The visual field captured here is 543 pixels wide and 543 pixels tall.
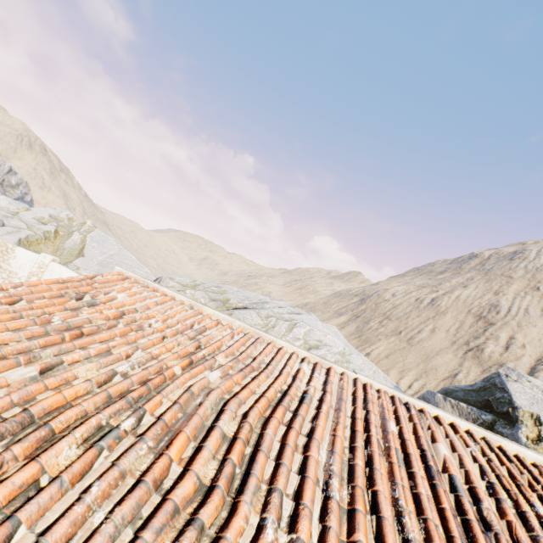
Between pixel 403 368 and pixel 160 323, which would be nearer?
pixel 160 323

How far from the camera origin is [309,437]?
2473mm

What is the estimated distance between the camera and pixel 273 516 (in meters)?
1.68

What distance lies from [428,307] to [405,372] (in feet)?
60.7

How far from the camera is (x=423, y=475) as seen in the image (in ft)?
8.00

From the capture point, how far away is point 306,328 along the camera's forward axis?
15.5m

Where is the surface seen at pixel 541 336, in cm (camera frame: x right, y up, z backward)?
(3219, -773, -3234)

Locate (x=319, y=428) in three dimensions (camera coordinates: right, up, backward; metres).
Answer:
(0.46, -1.49, -2.59)

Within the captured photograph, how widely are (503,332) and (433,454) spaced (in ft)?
138

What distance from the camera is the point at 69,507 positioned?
1.42 m

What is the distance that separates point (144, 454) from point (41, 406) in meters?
0.82

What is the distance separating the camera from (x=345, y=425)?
9.37 feet

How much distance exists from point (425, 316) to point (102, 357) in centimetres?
4746

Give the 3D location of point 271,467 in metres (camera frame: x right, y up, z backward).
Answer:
(0.00, -1.50, -2.08)

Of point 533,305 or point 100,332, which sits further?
point 533,305

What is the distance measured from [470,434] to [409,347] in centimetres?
3677

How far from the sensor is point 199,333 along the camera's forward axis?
3.70 meters

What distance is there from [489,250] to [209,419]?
8551cm

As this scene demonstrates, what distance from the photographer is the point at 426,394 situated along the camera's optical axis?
13422mm

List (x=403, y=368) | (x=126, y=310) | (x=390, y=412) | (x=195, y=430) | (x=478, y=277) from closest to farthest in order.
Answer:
1. (x=195, y=430)
2. (x=390, y=412)
3. (x=126, y=310)
4. (x=403, y=368)
5. (x=478, y=277)

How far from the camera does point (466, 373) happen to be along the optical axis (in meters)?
28.6

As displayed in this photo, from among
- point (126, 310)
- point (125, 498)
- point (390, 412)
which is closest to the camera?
point (125, 498)
